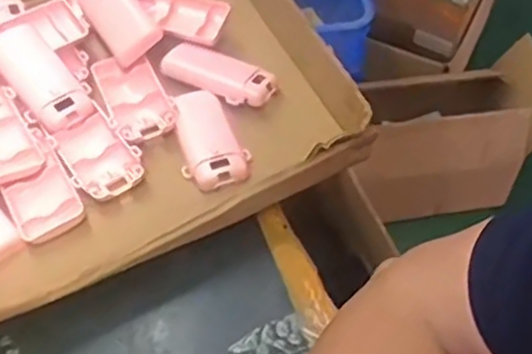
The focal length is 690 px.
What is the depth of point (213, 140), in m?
0.530
